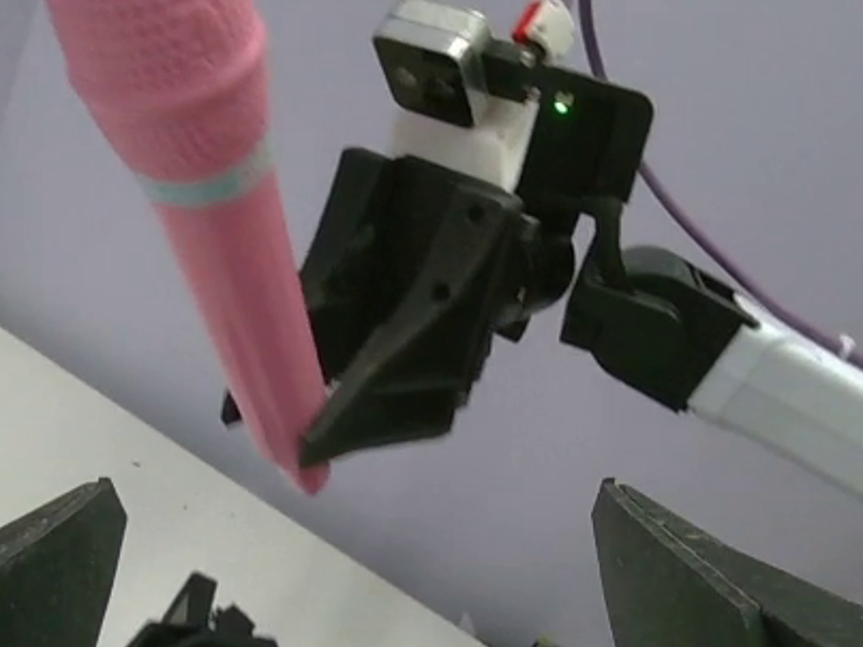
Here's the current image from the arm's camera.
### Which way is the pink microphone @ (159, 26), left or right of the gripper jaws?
left

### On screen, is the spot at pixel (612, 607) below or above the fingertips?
below

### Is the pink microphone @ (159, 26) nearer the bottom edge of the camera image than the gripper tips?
no

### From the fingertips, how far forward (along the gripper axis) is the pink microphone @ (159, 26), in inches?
3.7

